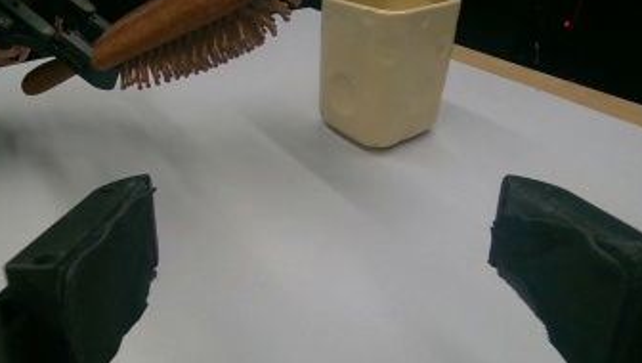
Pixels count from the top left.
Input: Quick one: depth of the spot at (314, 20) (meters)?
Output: 0.627 meters
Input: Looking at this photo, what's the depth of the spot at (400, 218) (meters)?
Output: 0.276 meters
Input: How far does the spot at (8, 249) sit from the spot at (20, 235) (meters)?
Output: 0.011 meters
